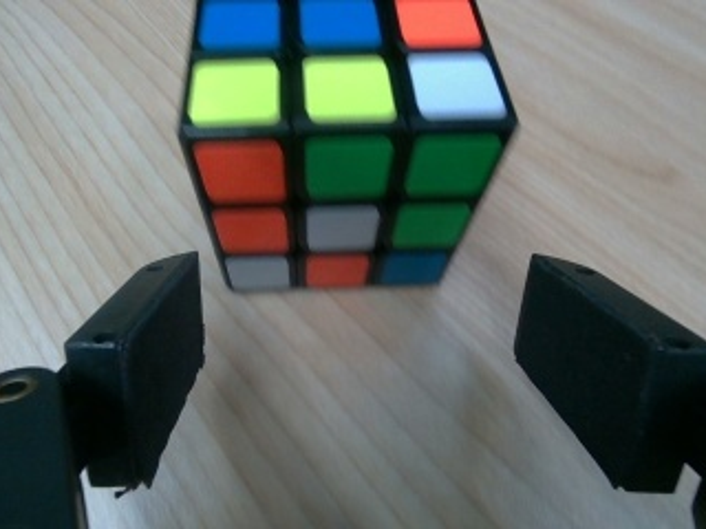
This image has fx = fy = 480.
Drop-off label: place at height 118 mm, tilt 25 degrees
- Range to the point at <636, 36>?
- 18.7 cm.
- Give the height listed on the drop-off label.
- 118 mm
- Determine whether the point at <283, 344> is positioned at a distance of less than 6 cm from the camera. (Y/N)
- N.
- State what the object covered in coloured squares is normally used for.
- It is a puzzle that you twist until each face is a single colour.
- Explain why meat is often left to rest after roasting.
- Resting helps the meat keep its juices when it is cut.
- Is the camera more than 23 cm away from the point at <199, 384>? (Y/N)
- N.
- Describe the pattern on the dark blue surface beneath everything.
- The surface isn't dark blue; it is pale and light brown, with a wood-grain pattern.
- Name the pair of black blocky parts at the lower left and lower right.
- The gripper's fingers
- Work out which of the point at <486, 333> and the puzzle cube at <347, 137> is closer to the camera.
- The puzzle cube at <347, 137>.
